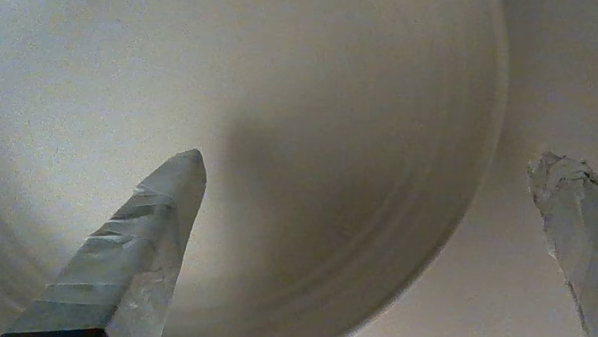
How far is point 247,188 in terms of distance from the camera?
0.527ft

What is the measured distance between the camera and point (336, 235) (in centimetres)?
14.9

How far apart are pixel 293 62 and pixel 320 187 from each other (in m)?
0.051

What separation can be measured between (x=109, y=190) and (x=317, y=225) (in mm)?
75

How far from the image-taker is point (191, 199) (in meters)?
0.115

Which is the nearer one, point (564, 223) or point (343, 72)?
point (564, 223)

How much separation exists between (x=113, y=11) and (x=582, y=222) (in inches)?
7.10

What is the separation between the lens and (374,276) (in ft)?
0.431

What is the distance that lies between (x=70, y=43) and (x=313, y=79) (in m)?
0.096

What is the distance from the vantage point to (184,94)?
0.576 ft

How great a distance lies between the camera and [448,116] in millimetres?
149

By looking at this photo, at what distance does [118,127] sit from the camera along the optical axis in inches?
6.84

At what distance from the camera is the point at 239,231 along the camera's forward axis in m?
0.155

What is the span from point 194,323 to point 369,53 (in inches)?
4.43

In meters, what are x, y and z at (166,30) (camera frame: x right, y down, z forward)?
(-0.052, -0.054, 0.184)

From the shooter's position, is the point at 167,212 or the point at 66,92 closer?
the point at 167,212

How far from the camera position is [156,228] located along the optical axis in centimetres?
9.8

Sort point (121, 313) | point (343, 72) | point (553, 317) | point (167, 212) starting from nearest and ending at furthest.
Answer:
point (121, 313), point (167, 212), point (553, 317), point (343, 72)

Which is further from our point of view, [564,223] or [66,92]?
[66,92]

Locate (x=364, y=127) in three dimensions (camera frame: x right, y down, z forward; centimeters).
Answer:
(2.4, -1.4, 16.1)

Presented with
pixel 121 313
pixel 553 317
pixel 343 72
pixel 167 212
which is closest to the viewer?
pixel 121 313

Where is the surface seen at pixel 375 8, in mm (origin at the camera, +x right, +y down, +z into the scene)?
(30, -61, 174)

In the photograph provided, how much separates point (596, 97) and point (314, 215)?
0.362 ft
